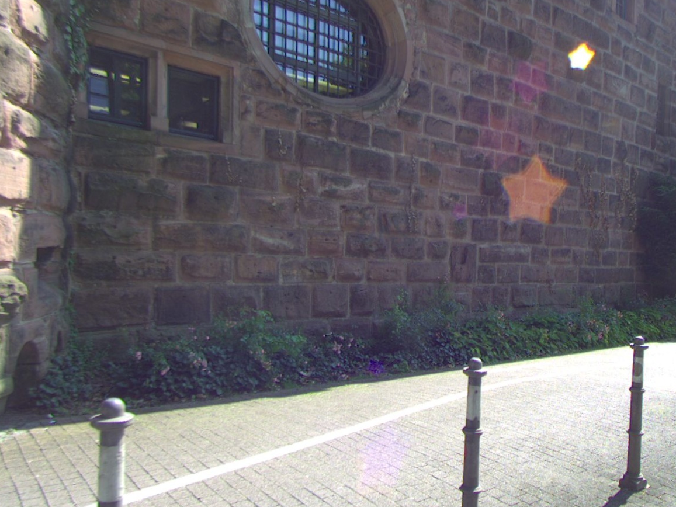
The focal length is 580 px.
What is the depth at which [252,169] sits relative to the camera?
25.1ft

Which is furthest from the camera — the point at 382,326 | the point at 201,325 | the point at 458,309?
the point at 458,309

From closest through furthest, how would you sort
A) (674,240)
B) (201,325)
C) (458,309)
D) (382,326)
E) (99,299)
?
(99,299)
(201,325)
(382,326)
(458,309)
(674,240)

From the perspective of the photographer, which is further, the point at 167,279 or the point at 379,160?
the point at 379,160

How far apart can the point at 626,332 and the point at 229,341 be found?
7.36m

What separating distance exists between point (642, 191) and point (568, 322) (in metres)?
5.69

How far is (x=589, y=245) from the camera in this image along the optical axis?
39.3 feet

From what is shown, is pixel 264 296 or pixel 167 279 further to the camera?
pixel 264 296

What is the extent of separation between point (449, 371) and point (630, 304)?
8.13m

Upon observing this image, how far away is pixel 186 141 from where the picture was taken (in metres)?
7.20

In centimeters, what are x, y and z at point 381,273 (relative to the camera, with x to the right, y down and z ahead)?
(67, 29, 877)

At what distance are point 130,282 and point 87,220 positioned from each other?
78 cm

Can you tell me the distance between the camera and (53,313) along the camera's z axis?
5.60 metres

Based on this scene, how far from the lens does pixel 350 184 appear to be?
8.47m

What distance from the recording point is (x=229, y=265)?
24.6 feet

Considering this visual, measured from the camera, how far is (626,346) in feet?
30.3

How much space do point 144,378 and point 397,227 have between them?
14.5 ft

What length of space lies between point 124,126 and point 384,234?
12.5ft

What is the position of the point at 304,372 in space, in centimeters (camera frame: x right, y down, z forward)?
(-38, 132, 674)

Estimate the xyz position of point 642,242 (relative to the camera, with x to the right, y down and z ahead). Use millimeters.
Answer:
(7342, -273, 13211)

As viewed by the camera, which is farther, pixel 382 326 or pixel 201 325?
pixel 382 326

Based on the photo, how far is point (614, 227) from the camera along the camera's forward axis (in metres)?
12.5

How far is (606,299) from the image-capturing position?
12.4 meters
